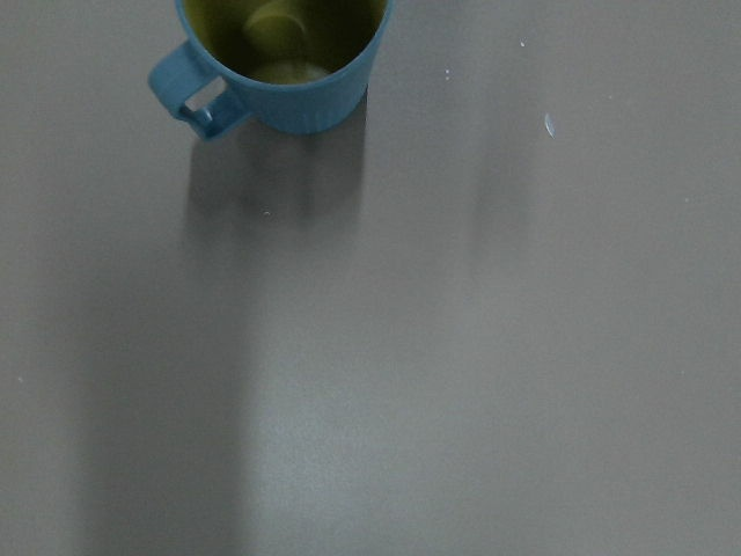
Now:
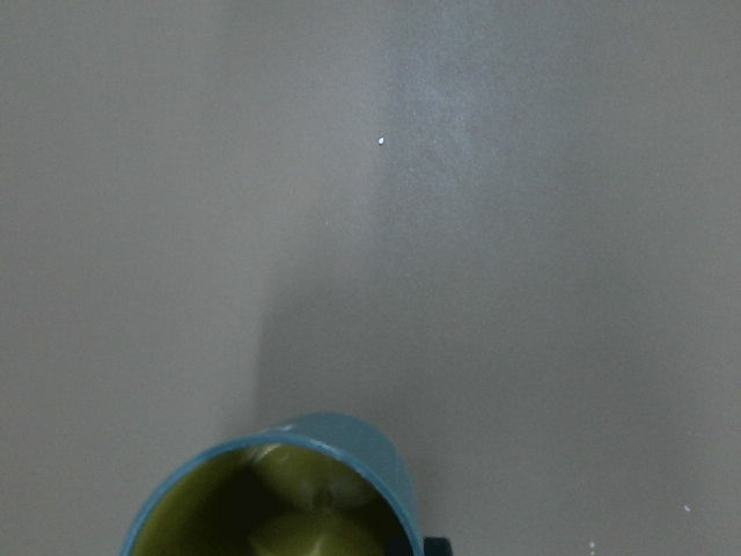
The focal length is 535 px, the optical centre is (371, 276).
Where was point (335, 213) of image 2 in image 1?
out of view
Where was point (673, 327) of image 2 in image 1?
out of view
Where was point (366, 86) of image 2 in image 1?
out of view
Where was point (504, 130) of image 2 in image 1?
out of view
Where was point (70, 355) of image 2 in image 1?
out of view
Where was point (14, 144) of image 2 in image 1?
out of view
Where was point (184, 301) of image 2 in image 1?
out of view
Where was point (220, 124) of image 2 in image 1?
out of view
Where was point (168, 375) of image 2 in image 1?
out of view
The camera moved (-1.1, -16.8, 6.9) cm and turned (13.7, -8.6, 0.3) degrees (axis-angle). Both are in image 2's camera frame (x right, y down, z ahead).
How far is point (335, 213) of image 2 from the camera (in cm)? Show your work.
Match in image 1: out of view, so can't triangulate
Estimated depth ≈ 28.3 cm
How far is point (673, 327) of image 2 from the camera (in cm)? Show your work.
Match in image 1: out of view, so can't triangulate
Estimated depth ≈ 26.3 cm
